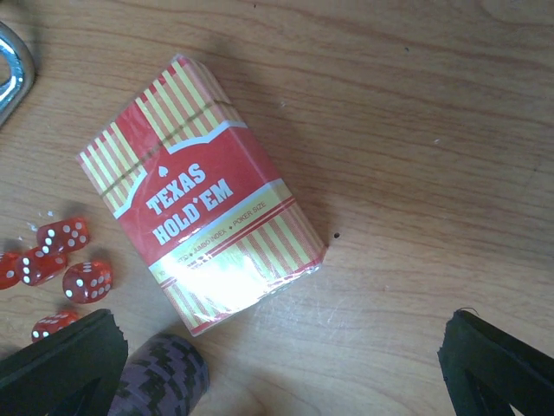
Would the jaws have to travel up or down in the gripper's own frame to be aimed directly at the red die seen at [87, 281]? Down
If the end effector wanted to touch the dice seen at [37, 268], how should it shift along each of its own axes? 12.0 cm to the left; 2.6 cm down; 6.2 cm forward
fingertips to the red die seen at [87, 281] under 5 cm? No
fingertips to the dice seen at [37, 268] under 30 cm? Yes
